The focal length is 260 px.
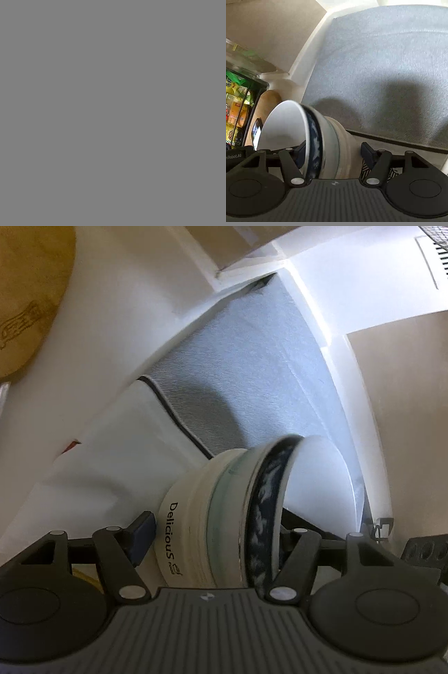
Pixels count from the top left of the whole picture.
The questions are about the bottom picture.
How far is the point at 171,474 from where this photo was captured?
180 millimetres

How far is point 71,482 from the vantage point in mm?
128

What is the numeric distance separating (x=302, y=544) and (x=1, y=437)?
0.155 metres

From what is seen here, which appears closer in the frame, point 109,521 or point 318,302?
point 109,521

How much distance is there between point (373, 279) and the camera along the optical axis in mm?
258

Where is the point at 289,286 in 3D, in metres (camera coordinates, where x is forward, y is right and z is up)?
(0.321, 0.101, 0.242)

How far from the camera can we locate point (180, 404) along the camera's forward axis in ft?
0.634

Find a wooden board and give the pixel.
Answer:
(2, 302)

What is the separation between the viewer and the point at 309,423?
1.177 feet

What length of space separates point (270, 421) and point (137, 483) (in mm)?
170

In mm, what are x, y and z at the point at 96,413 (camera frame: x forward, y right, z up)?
(146, -79, 23)

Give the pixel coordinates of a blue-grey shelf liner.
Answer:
(244, 370)

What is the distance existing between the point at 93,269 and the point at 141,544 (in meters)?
0.200

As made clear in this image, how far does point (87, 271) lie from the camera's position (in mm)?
142

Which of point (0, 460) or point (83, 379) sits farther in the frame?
point (83, 379)

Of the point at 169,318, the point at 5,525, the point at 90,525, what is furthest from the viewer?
the point at 169,318

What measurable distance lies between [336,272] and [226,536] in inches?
14.70

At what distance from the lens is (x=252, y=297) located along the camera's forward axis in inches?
10.72

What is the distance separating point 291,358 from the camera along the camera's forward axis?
1.095 ft
